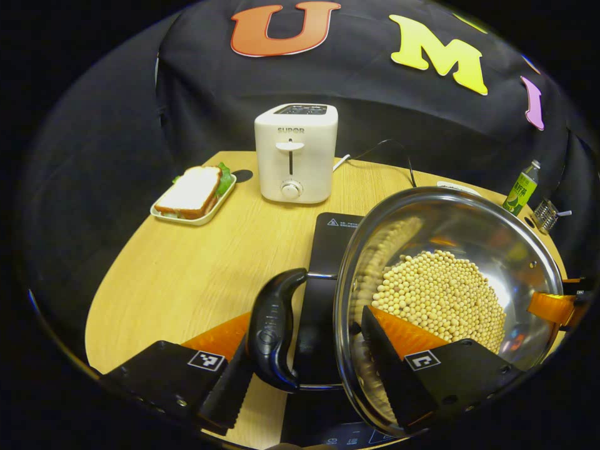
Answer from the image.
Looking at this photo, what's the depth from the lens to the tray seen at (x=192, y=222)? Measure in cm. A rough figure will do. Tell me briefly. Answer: That's 28 centimeters.
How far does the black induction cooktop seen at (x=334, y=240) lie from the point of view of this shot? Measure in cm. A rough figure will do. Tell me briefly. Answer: Roughly 21 centimeters from the viewpoint.
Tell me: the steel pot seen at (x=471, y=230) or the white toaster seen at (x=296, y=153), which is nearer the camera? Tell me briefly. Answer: Looks like the steel pot.
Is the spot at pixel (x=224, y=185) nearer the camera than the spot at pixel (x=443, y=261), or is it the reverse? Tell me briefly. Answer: The spot at pixel (x=443, y=261) is closest.
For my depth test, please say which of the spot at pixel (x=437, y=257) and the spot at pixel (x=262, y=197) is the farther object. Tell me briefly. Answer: The farther one is the spot at pixel (x=262, y=197).
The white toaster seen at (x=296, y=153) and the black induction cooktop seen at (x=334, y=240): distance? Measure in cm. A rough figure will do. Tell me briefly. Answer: Straight line: 14 centimeters.
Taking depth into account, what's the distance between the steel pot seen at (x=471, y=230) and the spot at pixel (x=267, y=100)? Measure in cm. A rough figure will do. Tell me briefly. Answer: My estimate is 54 centimeters.
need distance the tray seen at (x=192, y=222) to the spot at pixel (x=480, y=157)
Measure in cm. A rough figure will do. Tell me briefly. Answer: My estimate is 80 centimeters.
